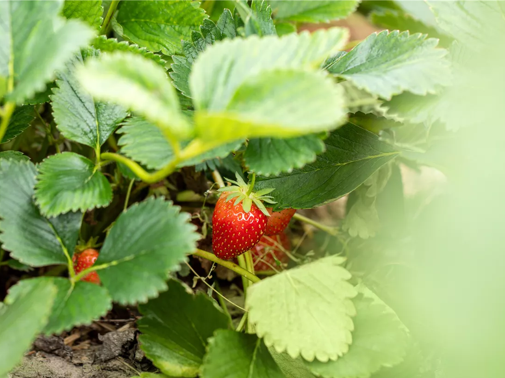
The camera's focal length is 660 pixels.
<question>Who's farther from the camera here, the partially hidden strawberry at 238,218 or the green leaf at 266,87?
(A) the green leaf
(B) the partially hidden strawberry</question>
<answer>(B) the partially hidden strawberry</answer>
